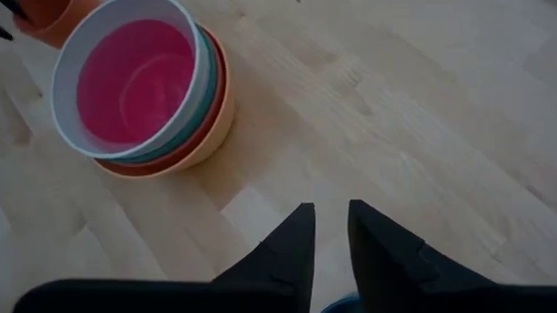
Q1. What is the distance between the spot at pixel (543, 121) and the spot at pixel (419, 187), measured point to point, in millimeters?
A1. 126 mm

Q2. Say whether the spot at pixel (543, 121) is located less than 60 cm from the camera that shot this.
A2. Yes

